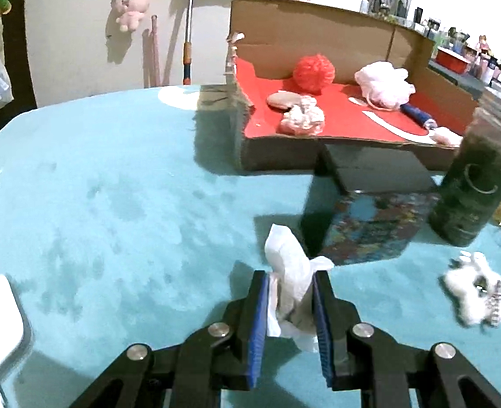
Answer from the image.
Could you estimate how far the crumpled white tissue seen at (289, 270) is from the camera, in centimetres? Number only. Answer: 11.2
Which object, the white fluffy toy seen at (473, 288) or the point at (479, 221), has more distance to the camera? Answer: point at (479, 221)
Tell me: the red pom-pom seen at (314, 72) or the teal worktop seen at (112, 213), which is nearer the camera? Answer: teal worktop
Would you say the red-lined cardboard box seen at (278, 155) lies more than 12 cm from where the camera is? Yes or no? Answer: Yes.
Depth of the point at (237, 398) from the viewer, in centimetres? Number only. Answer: 10.4
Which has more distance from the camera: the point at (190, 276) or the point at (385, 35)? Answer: point at (385, 35)
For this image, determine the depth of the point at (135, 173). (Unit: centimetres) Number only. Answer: 22.0
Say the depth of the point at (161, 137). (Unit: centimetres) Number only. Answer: 26.6
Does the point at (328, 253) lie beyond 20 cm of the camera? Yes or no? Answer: No.
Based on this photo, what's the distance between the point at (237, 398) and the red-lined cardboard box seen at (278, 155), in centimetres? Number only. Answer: 17.2
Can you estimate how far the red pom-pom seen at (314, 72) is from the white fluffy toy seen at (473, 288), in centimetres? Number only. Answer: 32.2
